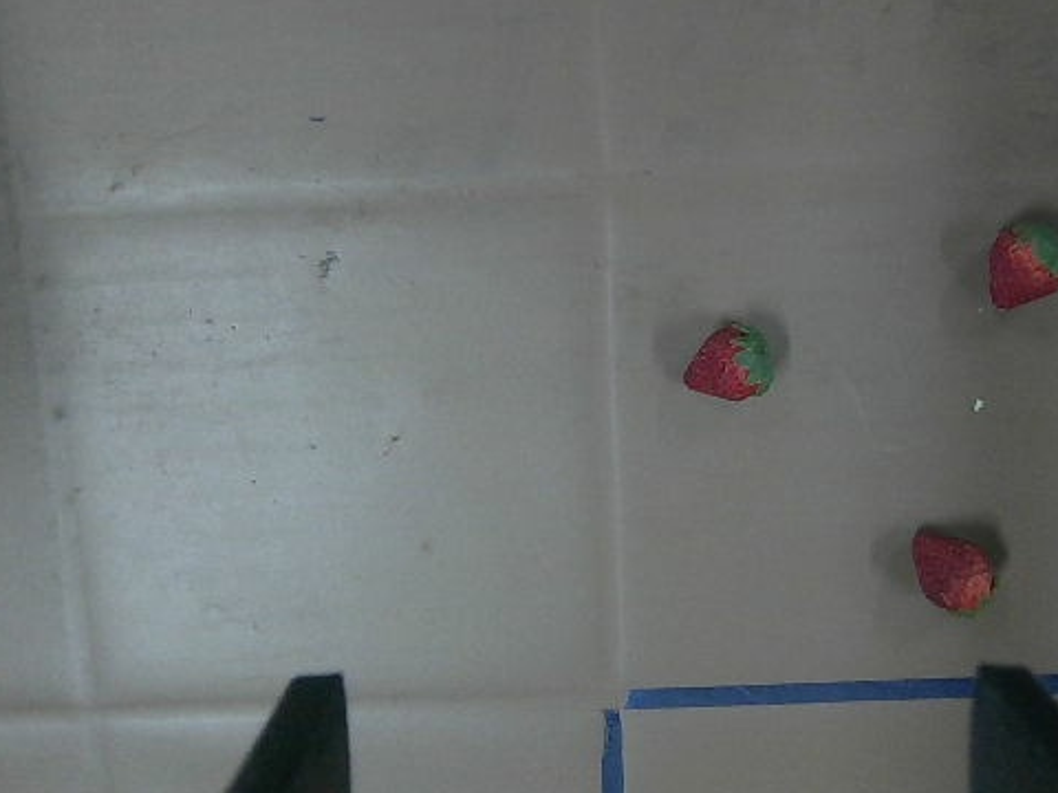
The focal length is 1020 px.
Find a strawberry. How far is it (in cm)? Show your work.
Location: (732, 368)
Endpoints: (700, 352), (772, 373)
Size in the image = sqrt((772 - 700)**2 + (373 - 352)**2) = 75 px
Real size ~ 3.1 cm
Depth = focal length * real size / size in the image = 1020 * 3.1 / 75 = 42.2 cm
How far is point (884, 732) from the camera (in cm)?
47.7
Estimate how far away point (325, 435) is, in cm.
45.3
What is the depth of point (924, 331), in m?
0.444
